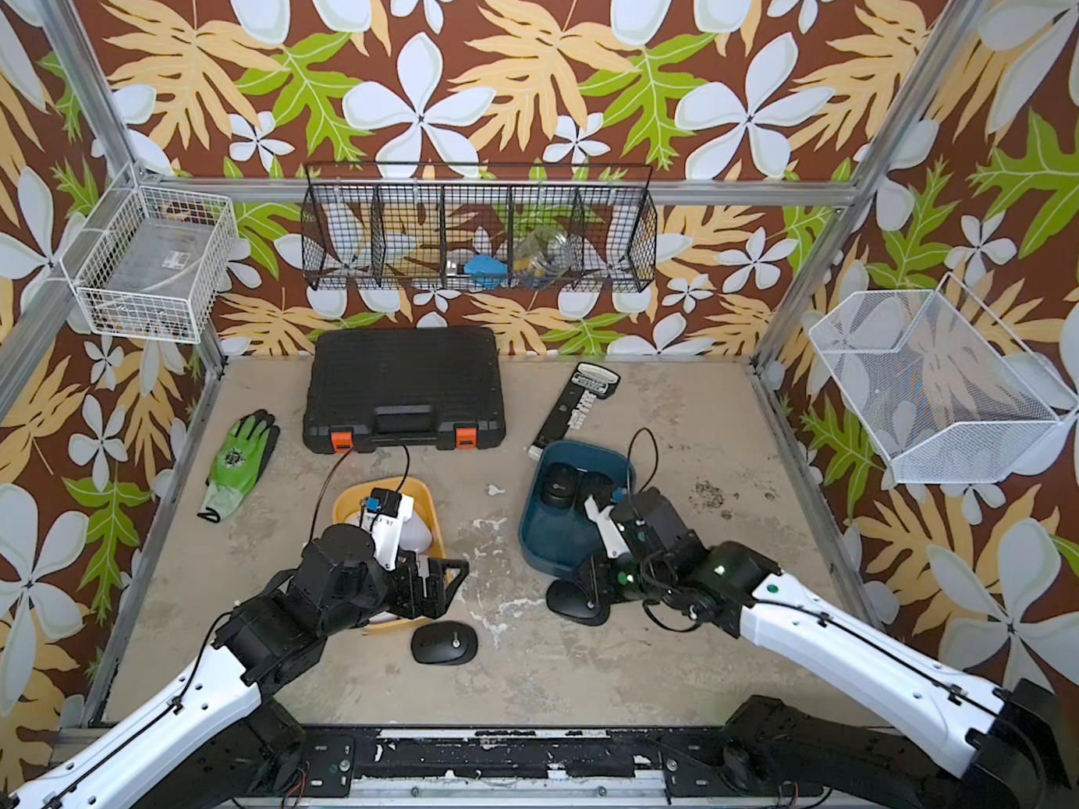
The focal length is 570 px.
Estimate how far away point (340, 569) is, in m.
0.560
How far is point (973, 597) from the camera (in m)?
0.741
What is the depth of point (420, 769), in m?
0.761
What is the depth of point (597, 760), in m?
0.765
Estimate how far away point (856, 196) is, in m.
0.945
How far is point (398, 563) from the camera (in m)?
0.662
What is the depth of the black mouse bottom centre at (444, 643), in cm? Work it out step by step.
Edge pixels: (411, 643), (478, 643)
Physical span ≈ 9.8 cm
Apparent span = 478 − 411 = 67 px
Distance = focal length × physical span / apparent span = 570 × 9.8 / 67 = 83.4 cm
